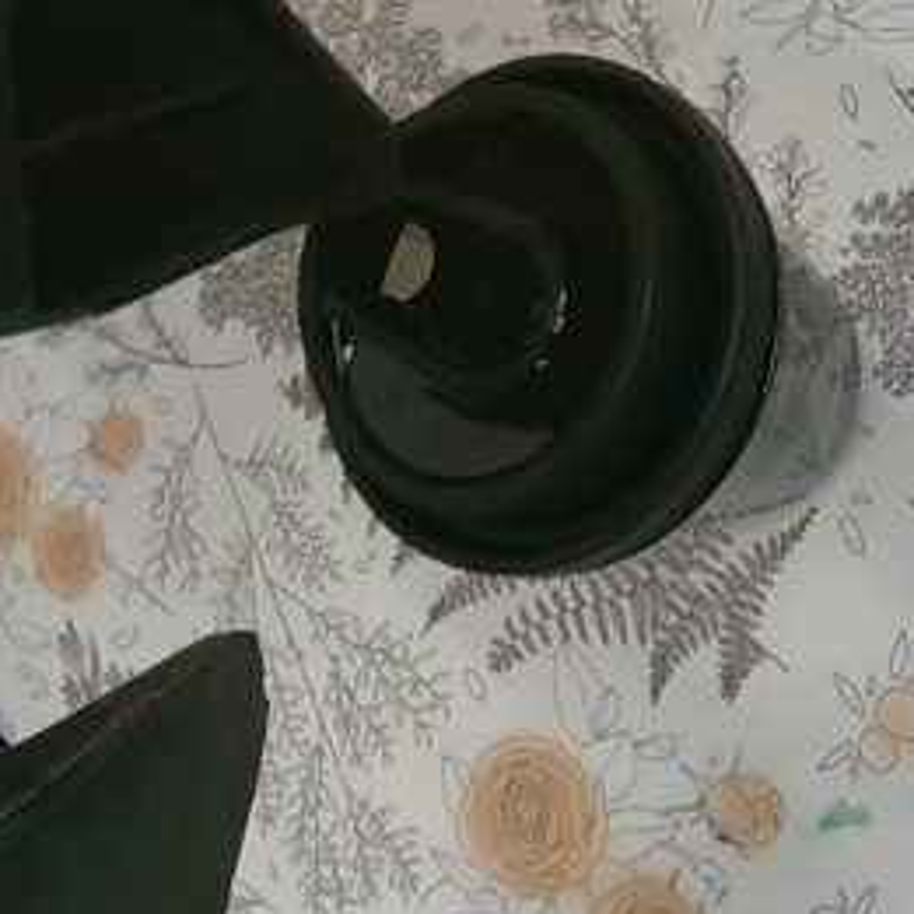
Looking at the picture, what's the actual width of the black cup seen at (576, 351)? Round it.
0.08 meters, roughly.
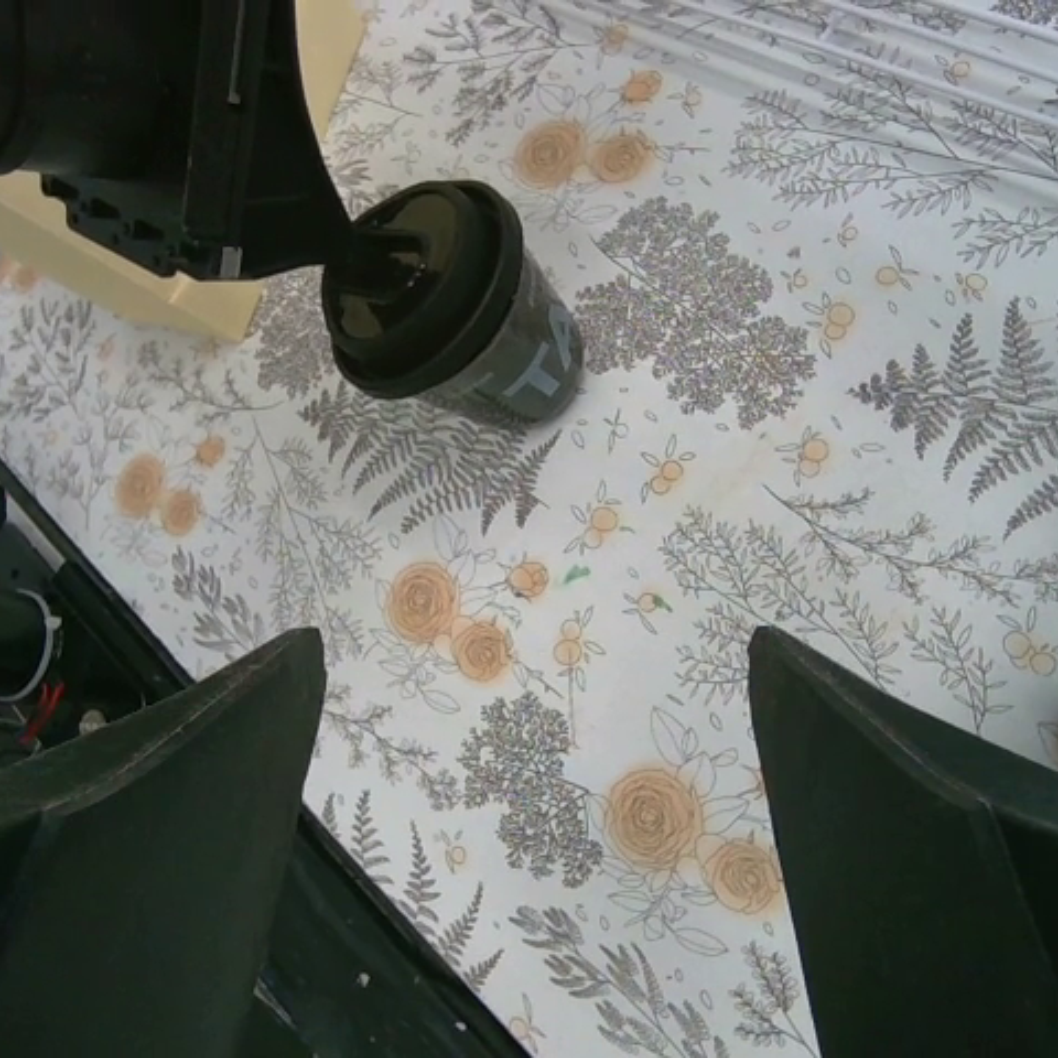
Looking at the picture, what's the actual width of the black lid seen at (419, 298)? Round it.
0.06 meters, roughly.
